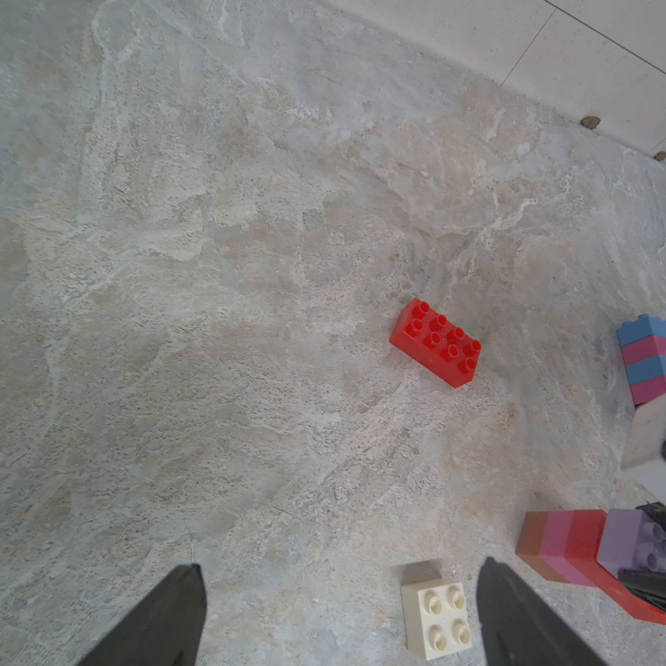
Q1. Would moving the gripper right in the camera's view bring it closer to the cream brick seen at (436, 612)?
A1. Yes.

Q2. Hand placement for shoving the loose red oblong brick seen at (436, 343) toward the gripper: right or left side of it, from the camera's view?
A2. Right.

Q3. Between the cream brick seen at (436, 612) and the image centre, which has the larger pixel x-coordinate, the centre or the object?
A3. The object.

